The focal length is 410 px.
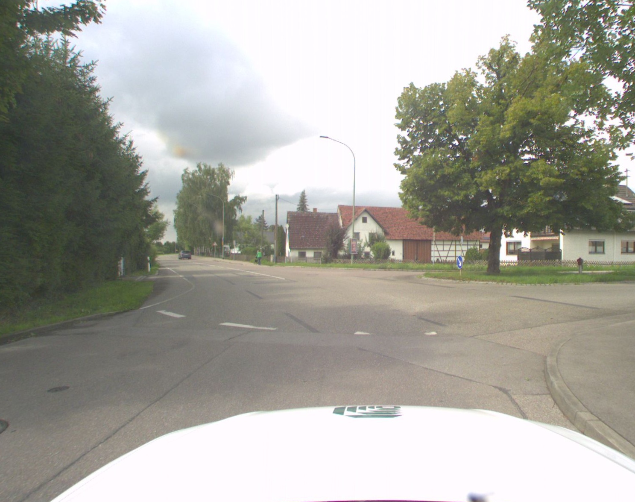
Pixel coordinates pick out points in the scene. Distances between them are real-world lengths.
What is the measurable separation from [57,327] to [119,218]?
625 centimetres

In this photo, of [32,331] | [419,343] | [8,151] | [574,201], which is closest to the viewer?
[419,343]

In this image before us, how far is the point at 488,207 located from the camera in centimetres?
2097

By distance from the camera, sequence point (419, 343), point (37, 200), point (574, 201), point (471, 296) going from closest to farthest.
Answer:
point (419, 343), point (37, 200), point (471, 296), point (574, 201)

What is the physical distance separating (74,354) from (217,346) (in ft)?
6.87

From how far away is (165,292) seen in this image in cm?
1628

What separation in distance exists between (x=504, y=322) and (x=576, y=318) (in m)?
1.66

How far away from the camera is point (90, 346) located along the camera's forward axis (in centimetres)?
726

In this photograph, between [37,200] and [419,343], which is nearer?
[419,343]

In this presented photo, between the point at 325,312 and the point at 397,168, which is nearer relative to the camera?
the point at 325,312

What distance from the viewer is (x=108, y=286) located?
18.8m

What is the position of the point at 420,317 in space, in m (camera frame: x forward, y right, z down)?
(8.79, 2.28, 1.43)

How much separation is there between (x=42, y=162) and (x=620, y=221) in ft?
73.5

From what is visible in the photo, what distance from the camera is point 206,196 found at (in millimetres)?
80528

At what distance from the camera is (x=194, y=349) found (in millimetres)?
6744

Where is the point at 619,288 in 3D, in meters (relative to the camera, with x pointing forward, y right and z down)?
(13.58, 10.72, 1.33)

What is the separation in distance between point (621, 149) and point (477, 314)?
5.13 m

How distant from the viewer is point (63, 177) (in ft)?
40.1

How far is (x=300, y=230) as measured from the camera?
57.3 m

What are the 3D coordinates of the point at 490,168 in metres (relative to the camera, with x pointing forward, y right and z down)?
(19.81, 8.69, -4.08)

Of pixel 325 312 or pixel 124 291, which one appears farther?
pixel 124 291

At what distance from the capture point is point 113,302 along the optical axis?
45.0 ft

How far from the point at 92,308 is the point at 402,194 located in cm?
1382
